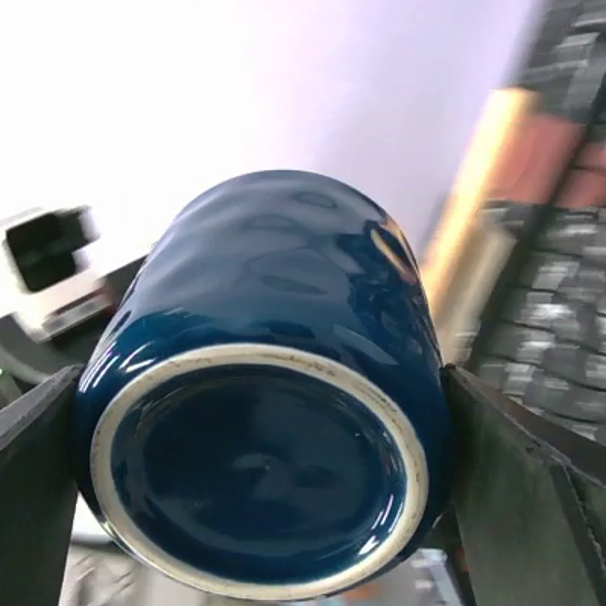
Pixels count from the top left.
the dark blue cup_width = 7 centimeters
approx. length of the dark blue cup = 10 centimeters
